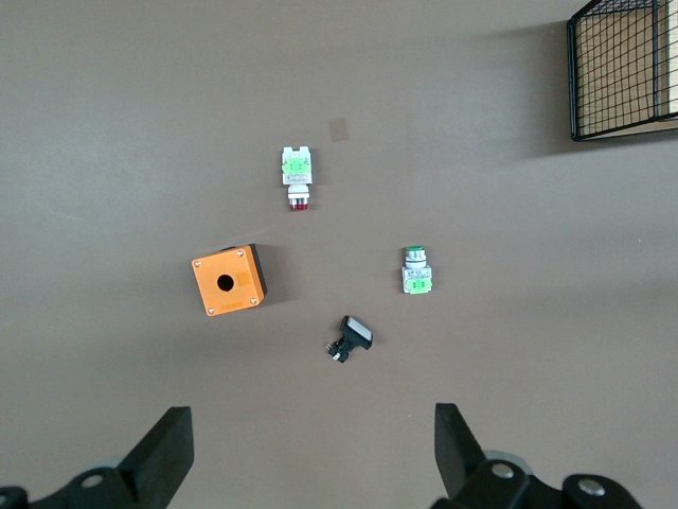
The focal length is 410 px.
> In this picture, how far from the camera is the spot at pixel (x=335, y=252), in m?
0.583
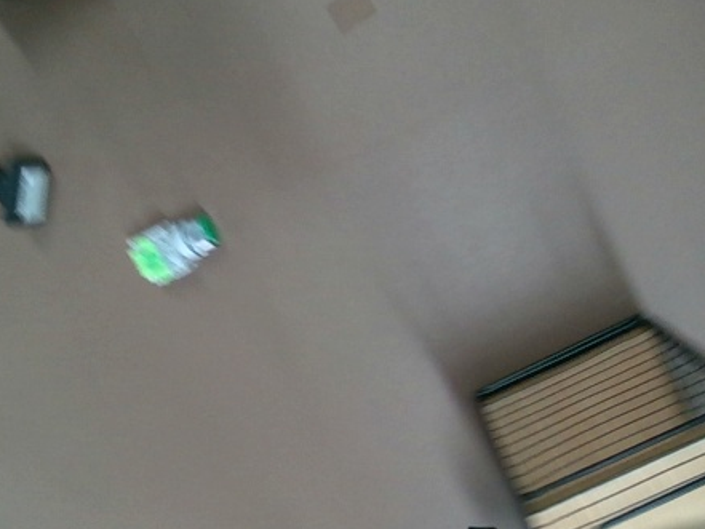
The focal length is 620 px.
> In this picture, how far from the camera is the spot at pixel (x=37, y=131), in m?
0.475
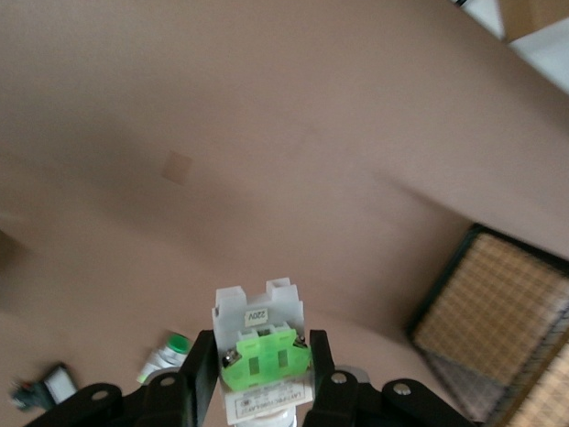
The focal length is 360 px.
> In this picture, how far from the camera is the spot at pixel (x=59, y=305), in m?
0.386
